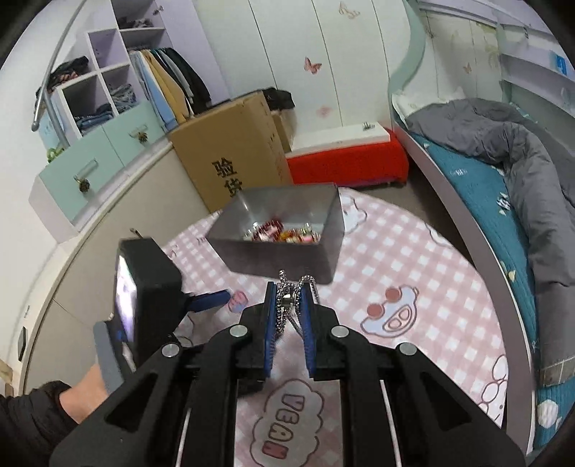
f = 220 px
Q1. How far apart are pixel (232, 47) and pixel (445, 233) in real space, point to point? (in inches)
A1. approximately 71 in

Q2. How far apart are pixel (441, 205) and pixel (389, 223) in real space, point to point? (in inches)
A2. approximately 49 in

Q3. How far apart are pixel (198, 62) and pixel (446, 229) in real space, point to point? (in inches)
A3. approximately 75 in

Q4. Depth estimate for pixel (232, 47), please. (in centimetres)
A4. approximately 109 cm

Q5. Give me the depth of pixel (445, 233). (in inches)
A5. approximately 40 in

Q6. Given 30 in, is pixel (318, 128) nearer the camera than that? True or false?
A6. false

